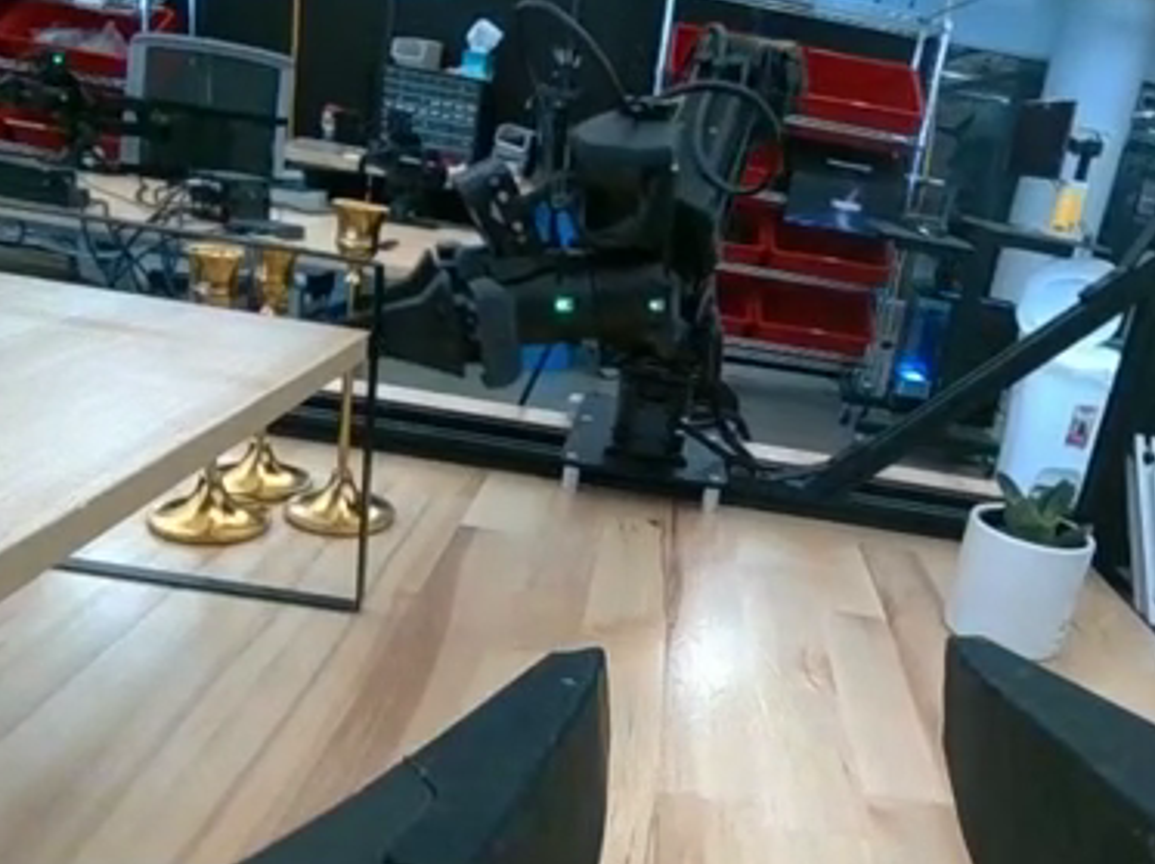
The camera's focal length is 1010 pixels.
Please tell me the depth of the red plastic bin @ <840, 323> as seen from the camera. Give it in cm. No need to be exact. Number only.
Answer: 474
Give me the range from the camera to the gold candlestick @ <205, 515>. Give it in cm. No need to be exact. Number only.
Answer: 58
